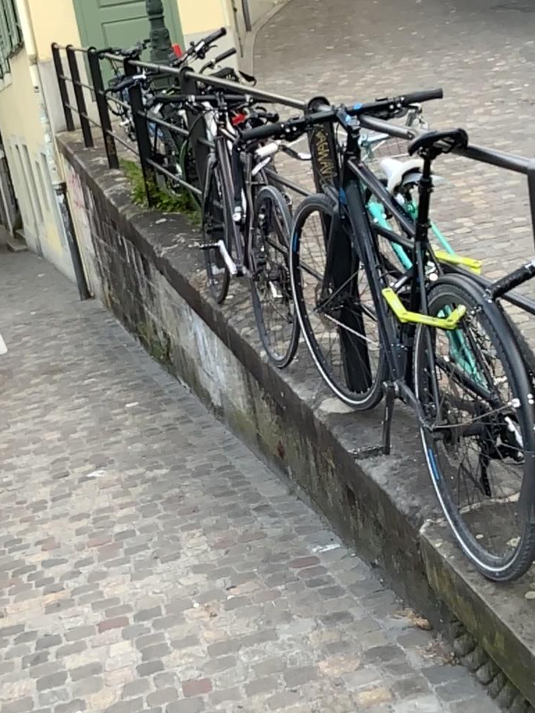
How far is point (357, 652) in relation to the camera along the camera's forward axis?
3.15m

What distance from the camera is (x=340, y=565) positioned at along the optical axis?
3.81 m

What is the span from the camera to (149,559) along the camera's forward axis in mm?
4193

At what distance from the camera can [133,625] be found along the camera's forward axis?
143 inches
